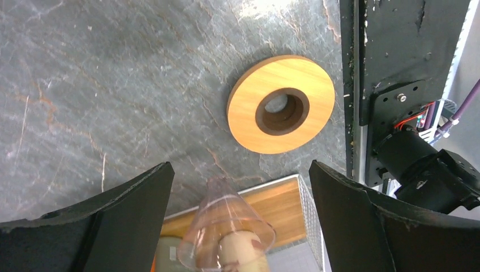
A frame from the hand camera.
Query: How far is the round wooden collar seen at (x=269, y=132) from me, looking through this camera? A rough figure will do.
Result: 28cm
Query: Could a parallel gripper set to 5cm close around the round wooden collar seen at (x=269, y=132)?
Result: no
